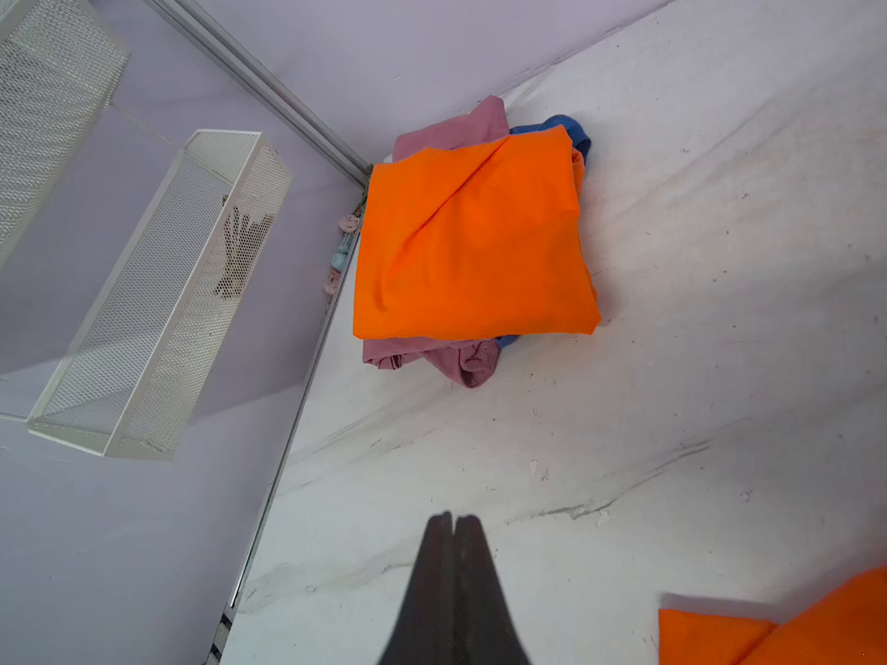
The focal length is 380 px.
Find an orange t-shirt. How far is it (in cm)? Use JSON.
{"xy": [469, 267], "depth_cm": 29.1}
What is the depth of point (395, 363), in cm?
40.3
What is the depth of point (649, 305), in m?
0.269
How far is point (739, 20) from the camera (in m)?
0.308
